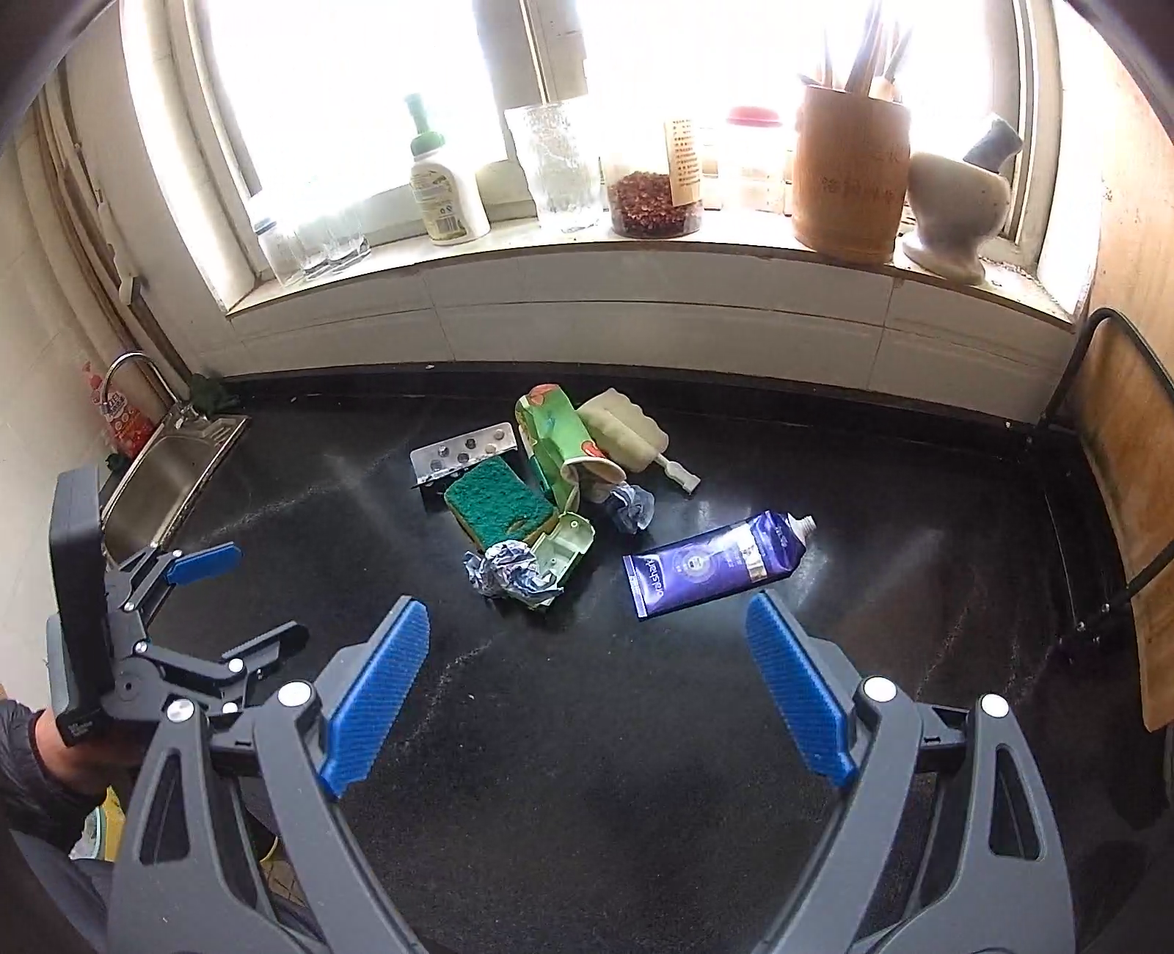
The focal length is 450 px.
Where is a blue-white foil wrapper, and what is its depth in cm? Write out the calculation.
Position in the image: (507, 571)
Edges: (501, 541), (521, 602)
Span in the image = √((521 - 501)² + (602 - 541)²) = 64 px
Real span ≈ 4.5 cm
Depth = focal length · real span / span in the image = 450 · 4.5 / 64 = 31.6 cm
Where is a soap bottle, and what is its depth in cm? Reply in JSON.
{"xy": [446, 194], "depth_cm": 35.9}
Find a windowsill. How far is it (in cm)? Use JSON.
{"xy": [760, 233], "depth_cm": 31.9}
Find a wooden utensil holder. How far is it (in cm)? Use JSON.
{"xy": [853, 140], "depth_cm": 20.3}
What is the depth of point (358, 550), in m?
0.397
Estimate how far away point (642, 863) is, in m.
0.206
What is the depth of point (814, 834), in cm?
19.4
